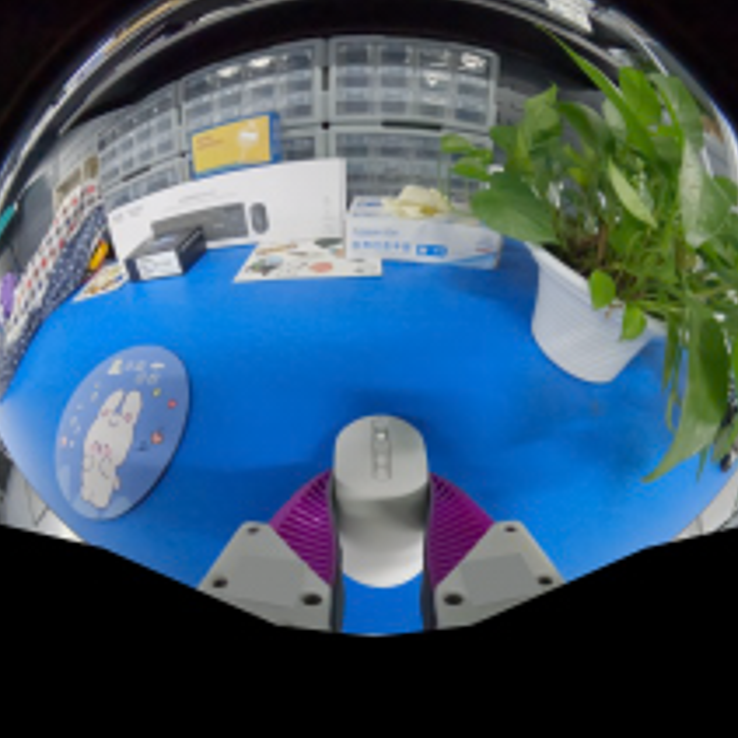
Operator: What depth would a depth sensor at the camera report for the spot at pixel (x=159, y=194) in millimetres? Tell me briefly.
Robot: 384 millimetres or so.
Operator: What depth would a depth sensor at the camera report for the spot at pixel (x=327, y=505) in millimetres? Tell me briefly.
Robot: 118 millimetres or so.
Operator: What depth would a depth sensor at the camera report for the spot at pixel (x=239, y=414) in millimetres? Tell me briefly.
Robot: 237 millimetres or so.
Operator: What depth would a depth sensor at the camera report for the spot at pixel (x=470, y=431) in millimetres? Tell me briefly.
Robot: 225 millimetres or so.
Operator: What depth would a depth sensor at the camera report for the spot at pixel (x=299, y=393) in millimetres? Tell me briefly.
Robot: 253 millimetres or so.
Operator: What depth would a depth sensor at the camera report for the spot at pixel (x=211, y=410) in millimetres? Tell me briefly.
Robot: 238 millimetres or so.
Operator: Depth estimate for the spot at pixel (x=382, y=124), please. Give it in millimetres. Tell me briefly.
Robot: I'd estimate 373 millimetres.
